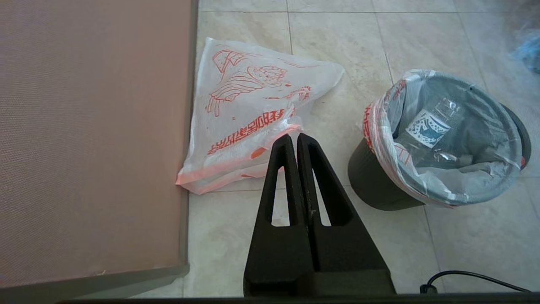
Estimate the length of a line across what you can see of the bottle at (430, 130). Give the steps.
Physical span ≈ 6.3 cm
Edge pixels: (415, 116), (440, 139)
Span in pixels = √((440 - 415)² + (139 - 116)²) = 34 px
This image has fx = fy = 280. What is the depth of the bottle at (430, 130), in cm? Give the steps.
Distance from the camera = focal length × physical span / span in pixels = 280 × 6.3 / 34 = 51.9 cm
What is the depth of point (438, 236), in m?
0.702
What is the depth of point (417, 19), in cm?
99.3
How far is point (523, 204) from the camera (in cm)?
74.2
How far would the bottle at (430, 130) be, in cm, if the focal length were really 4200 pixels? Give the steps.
Distance from the camera = focal length × physical span / span in pixels = 4200 × 6.3 / 34 = 778.2 cm
